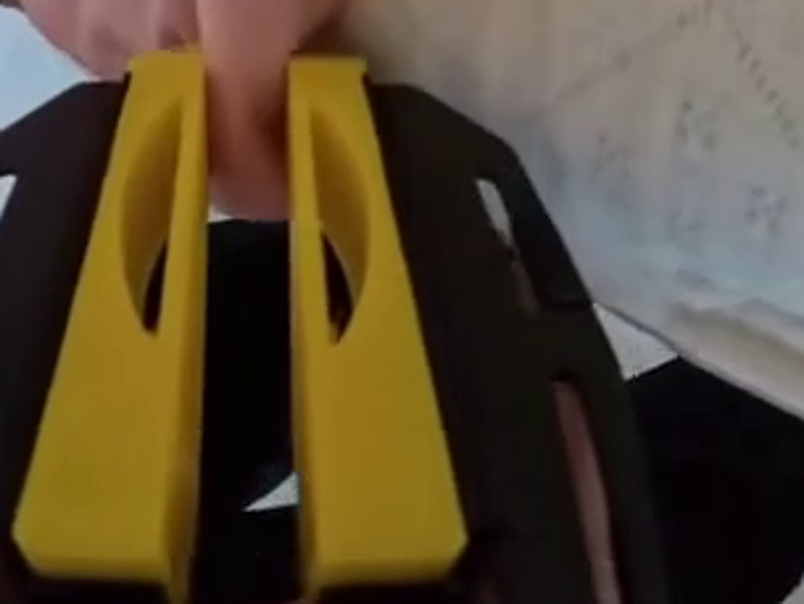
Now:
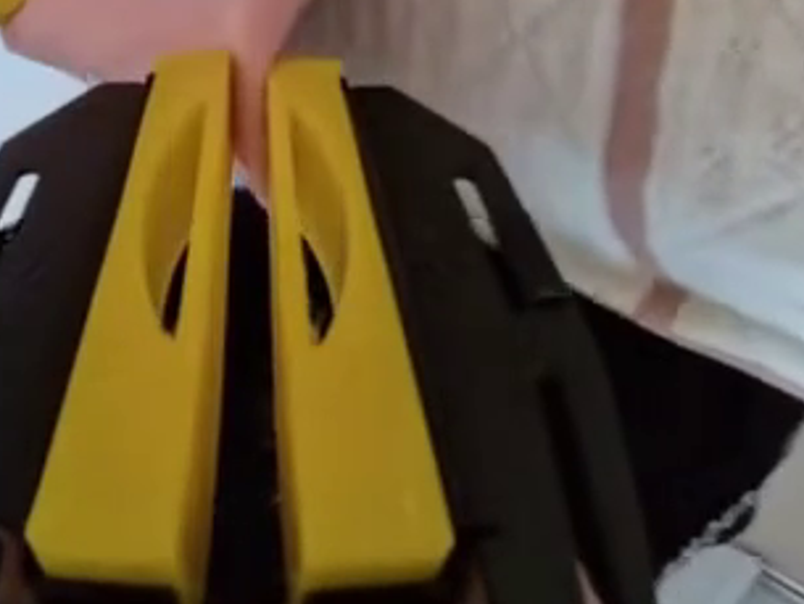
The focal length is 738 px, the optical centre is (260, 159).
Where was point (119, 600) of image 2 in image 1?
on the gripper
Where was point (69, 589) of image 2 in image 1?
on the gripper
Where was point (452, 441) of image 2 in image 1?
on the gripper
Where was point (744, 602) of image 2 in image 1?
out of view
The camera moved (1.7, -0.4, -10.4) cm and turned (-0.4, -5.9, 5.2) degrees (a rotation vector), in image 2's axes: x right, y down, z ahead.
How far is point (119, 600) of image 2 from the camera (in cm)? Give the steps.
Same point in image 1: it moves with the camera, so can't triangulate
Estimated depth: about 5.9 cm
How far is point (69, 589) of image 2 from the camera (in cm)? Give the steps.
Same point in image 1: it moves with the camera, so can't triangulate
Estimated depth: about 5.9 cm
